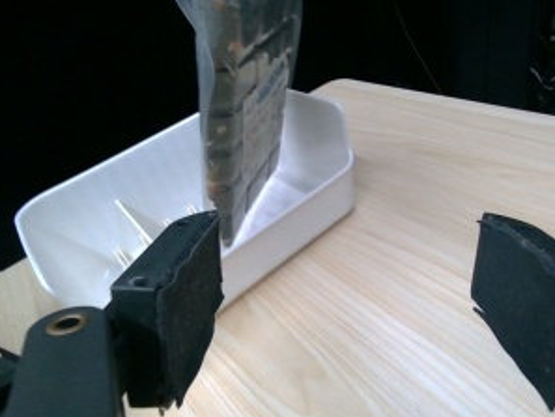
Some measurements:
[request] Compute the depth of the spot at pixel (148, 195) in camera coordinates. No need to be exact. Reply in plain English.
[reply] I'd say 375 millimetres.
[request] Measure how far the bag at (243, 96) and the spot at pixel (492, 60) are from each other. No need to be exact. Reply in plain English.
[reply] About 1202 millimetres.
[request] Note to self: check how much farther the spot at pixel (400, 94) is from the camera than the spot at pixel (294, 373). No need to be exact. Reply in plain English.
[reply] 250 millimetres farther.
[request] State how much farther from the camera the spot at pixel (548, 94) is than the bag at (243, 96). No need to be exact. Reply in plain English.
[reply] 1065 millimetres.
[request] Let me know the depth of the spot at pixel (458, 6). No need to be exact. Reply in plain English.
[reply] It's 1160 millimetres away.
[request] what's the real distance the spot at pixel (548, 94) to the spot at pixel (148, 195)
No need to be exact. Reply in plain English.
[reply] ~1441 millimetres
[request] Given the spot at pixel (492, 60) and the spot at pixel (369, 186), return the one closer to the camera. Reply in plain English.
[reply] The spot at pixel (369, 186) is closer.
